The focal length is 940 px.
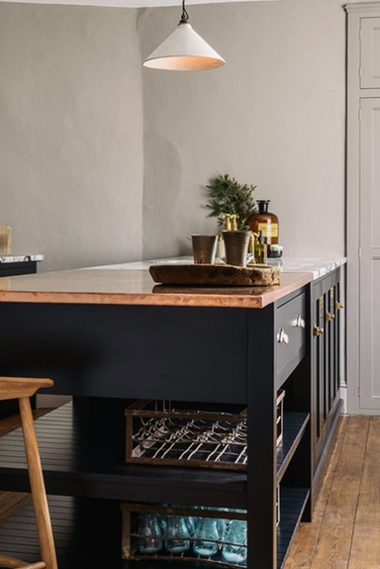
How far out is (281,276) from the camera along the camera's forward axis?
313 cm

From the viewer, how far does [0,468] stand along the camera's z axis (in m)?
2.63

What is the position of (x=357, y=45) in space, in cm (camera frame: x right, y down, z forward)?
(99, -142, 558)

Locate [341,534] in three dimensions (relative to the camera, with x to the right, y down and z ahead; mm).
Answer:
(535, 886, 3456)

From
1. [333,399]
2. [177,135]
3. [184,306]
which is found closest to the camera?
[184,306]

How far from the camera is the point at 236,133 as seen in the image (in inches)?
228

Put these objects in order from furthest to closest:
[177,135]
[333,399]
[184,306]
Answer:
[177,135], [333,399], [184,306]

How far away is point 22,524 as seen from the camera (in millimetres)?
2972

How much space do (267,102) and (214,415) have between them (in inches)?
138

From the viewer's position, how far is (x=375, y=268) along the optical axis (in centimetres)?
566

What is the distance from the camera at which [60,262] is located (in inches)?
237

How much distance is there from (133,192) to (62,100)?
74 centimetres

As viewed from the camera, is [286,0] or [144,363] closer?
[144,363]

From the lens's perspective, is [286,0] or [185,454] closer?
[185,454]

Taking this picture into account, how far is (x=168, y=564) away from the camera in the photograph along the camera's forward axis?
2.71 meters

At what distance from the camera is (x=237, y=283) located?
258 cm

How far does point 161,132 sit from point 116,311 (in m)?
3.49

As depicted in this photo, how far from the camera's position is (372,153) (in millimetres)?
5630

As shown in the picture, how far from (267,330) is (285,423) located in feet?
3.91

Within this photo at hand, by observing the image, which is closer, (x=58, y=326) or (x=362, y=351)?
(x=58, y=326)

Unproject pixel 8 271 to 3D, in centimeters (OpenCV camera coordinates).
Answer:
(-103, -7, 529)

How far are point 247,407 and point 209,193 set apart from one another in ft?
11.2

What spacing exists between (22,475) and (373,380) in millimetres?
3474
